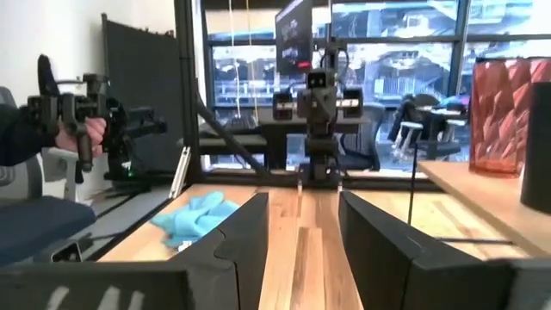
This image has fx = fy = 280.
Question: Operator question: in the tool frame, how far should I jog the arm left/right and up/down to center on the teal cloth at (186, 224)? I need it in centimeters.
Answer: Go 17.6 centimeters left and 22.5 centimeters down.

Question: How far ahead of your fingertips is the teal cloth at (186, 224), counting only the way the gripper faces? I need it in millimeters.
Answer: That'd be 317 millimeters.

